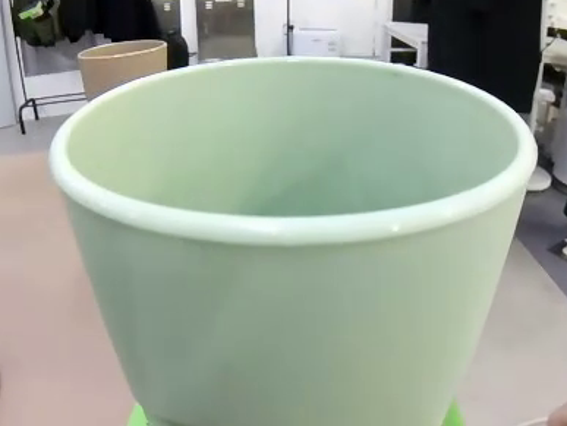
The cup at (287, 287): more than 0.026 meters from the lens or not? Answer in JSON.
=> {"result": true}
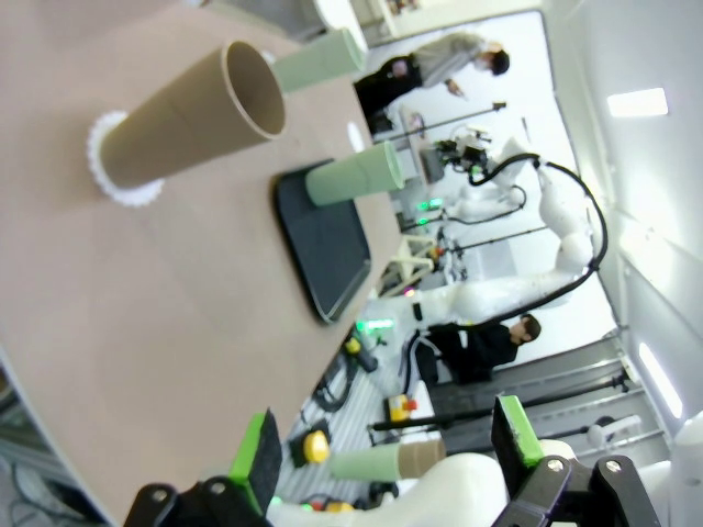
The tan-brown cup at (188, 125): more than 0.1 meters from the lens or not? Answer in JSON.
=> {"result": true}
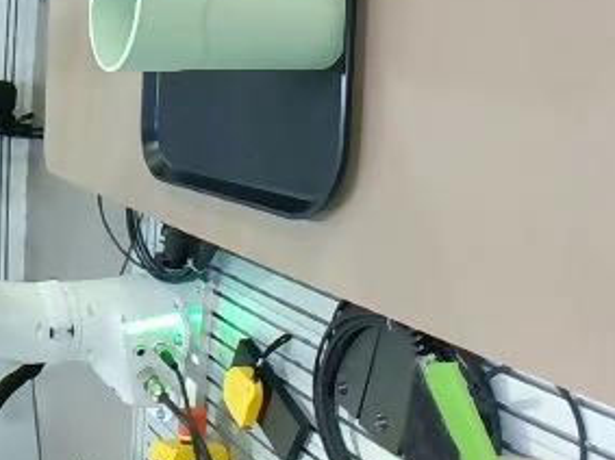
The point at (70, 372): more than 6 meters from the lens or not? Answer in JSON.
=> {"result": false}
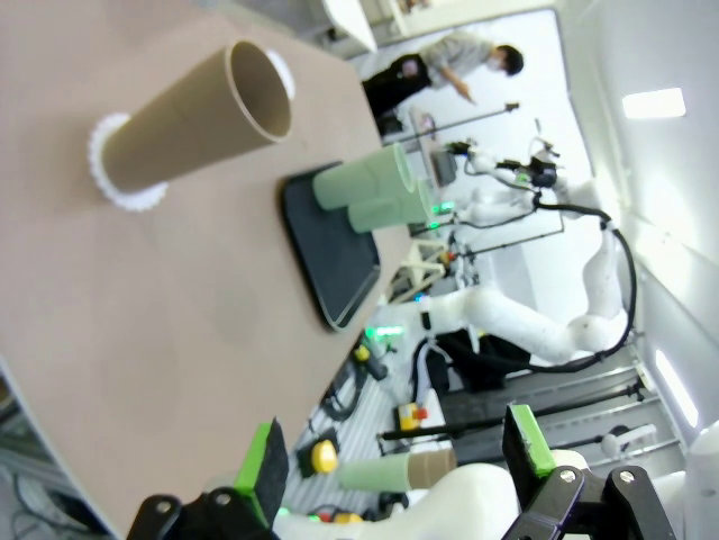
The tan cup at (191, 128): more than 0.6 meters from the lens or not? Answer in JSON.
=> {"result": false}
